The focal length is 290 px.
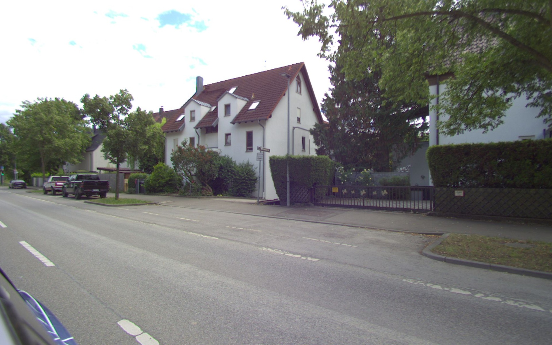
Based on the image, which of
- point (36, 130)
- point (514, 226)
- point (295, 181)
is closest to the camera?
point (514, 226)

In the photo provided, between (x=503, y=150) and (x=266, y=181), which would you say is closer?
(x=503, y=150)

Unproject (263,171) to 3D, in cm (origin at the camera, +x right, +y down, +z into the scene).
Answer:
(-64, -2, 2194)

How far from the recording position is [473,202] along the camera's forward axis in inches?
356

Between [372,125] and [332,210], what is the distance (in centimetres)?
845

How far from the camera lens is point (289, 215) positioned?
11472mm

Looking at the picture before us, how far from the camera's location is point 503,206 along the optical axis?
336 inches

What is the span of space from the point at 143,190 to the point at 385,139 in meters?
19.5

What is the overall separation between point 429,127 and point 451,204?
618 cm

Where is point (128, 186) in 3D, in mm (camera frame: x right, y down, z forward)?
(-13043, 1286, 26088)

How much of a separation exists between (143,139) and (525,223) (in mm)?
20746

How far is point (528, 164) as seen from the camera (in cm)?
811

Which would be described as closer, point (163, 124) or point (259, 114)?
point (259, 114)

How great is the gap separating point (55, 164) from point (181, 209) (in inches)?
1729

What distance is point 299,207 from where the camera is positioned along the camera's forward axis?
13199mm

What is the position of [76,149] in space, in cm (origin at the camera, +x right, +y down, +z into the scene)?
(-2394, -265, 3522)

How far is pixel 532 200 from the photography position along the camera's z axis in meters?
8.13

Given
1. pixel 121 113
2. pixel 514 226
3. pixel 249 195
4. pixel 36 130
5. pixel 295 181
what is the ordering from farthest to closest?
pixel 36 130 → pixel 249 195 → pixel 121 113 → pixel 295 181 → pixel 514 226

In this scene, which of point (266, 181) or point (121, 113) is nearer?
point (121, 113)

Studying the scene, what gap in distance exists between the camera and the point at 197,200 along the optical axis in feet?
60.5

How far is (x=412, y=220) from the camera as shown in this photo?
9193 millimetres

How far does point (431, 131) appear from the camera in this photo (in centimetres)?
1420

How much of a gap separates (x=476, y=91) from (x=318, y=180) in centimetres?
687
